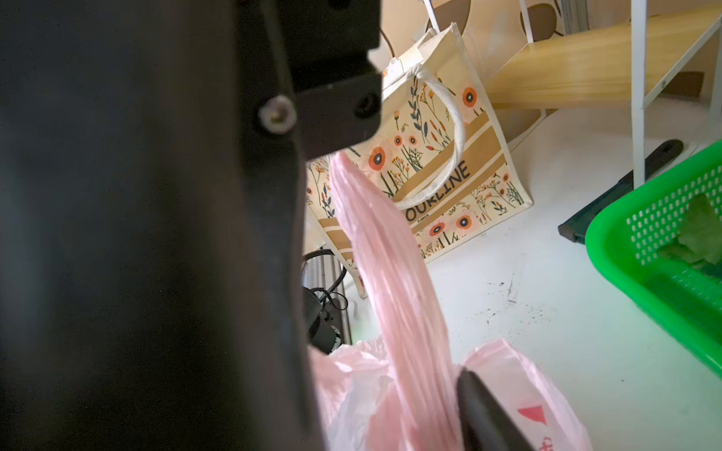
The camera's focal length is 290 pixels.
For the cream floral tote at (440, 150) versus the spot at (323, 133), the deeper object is the cream floral tote at (440, 150).
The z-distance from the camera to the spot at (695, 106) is 44.6 cm.
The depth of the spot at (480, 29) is 60.8 cm.
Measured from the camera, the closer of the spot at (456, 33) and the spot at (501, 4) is the spot at (456, 33).
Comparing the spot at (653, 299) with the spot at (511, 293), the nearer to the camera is the spot at (653, 299).
